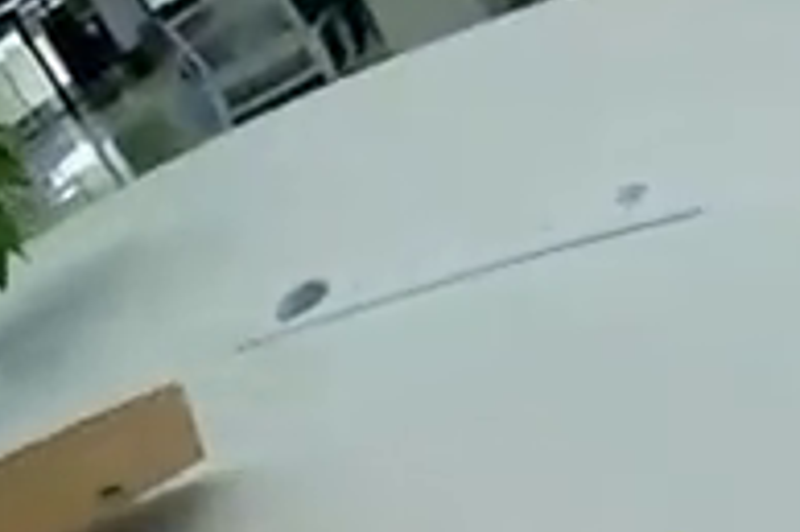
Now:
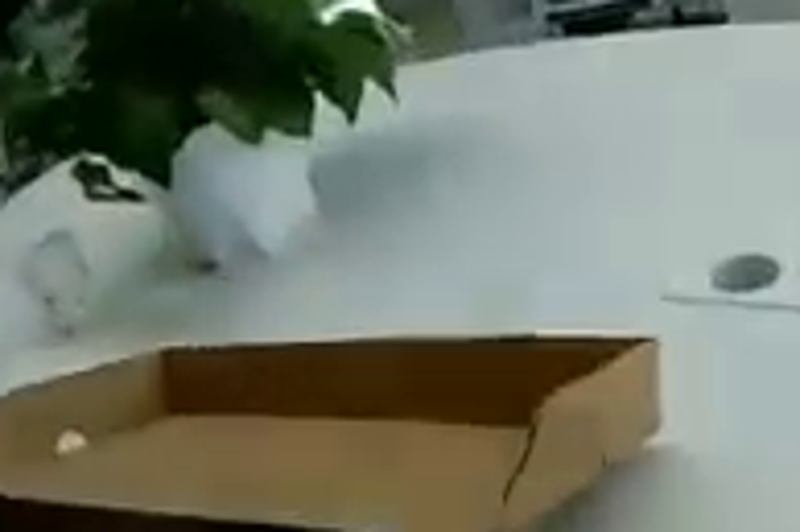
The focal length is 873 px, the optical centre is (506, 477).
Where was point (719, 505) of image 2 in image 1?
[264, 504]
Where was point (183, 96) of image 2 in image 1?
out of view
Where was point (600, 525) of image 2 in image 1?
out of view
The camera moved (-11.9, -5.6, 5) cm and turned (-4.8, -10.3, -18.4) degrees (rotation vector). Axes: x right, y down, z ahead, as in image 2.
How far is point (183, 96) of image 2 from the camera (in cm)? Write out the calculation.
In image 1: out of view, so can't triangulate
Depth by eye ≈ 57.4 cm
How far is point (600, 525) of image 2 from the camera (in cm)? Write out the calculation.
In image 1: out of view, so can't triangulate
Depth by eye ≈ 35.7 cm
